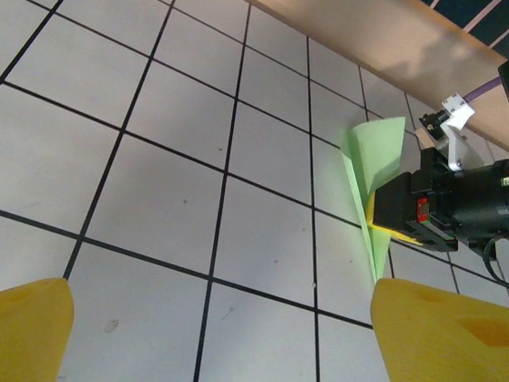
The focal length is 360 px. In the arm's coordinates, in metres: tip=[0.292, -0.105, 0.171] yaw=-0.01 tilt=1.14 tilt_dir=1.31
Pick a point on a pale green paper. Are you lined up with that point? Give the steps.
Pale green paper: pixel (372, 145)
Where the gripper would land if lowered vertically: (91, 362)
Error right in the picture: about 0.259 m
Error up in the picture: about 0.226 m
Picture right, in the arm's axes = (cos(yaw), sin(yaw)) = (cos(-0.01), sin(-0.01)) = (1.000, -0.010)
Picture up, in the arm's axes = (-sin(yaw), cos(yaw)) = (0.010, 1.000)
Move = error right * picture right + error up * picture up = 0.259 * (1.000, -0.010) + 0.226 * (0.010, 1.000) = (0.261, 0.223) m
New position = tip + move = (0.292, -0.105) + (0.261, 0.223) = (0.553, 0.118) m
Length of the move = sqrt(0.261^2 + 0.223^2) = 0.343 m
Lined up (within 0.02 m)? 0.343 >= 0.02, so no
